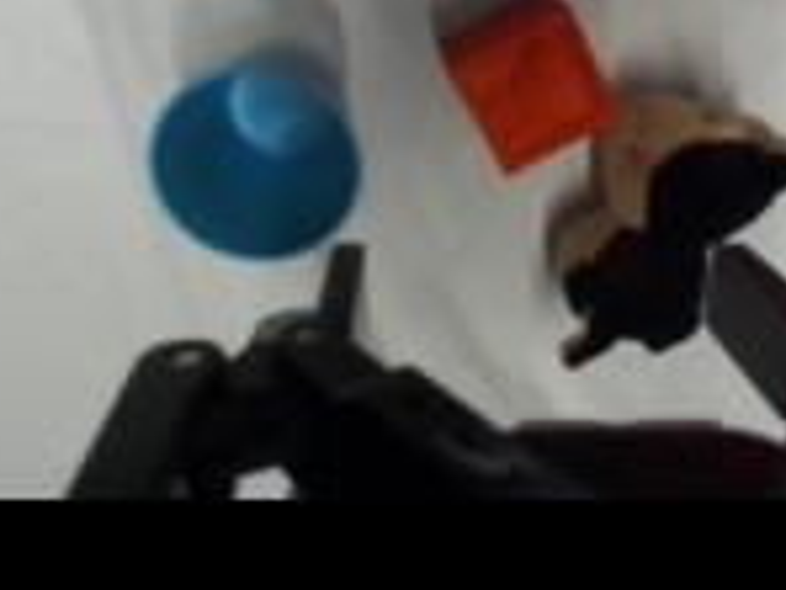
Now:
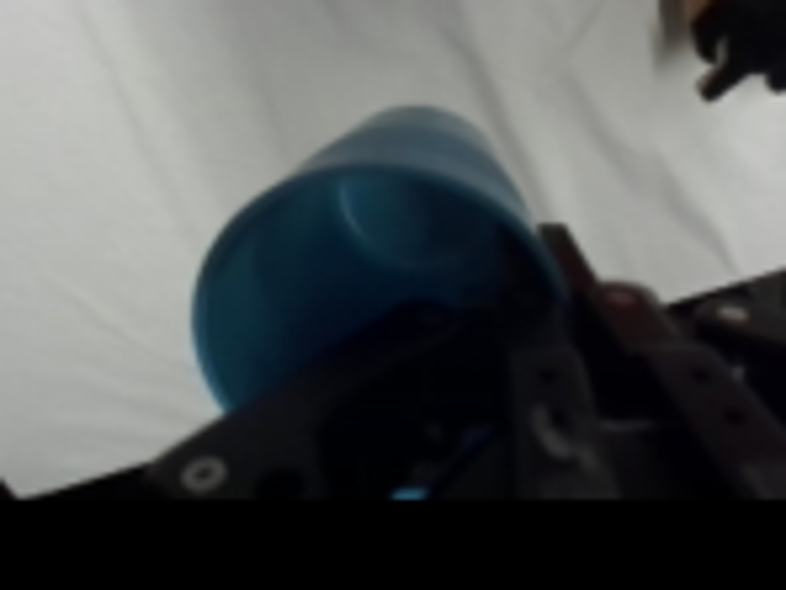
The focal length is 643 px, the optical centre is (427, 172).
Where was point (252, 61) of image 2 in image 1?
[97, 242]
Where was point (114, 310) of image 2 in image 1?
out of view
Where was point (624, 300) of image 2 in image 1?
on the gripper
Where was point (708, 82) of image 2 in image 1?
[571, 349]
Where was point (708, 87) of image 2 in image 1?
[571, 354]
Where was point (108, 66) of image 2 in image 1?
out of view
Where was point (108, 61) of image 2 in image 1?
out of view
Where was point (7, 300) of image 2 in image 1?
out of view
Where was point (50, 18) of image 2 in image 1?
out of view
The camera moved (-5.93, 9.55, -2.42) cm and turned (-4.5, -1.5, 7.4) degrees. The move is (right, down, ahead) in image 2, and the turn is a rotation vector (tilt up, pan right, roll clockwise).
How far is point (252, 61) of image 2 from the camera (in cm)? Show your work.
Same point in image 1: (97, 242)
Lens distortion: small
Corrected for the turn = (97, 242) rotated by (4.5, 1.5, -7.4) degrees = (129, 231)
Parallax in y = 231 − 61 = 170 px
Pixels from centre = 231 − 172 = 59 px
Depth = (focal length × move down − pixels from centre × move ahead) / parallax = (643 × 9.55 − 59 × (-2.42)) / 170 = (6140.65 − (-142.78)) / 170 = 6283.43 / 170 = 37.0 cm
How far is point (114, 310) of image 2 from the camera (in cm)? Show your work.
Same point in image 1: out of view, so can't triangulate
Estimated depth ≈ 43.7 cm
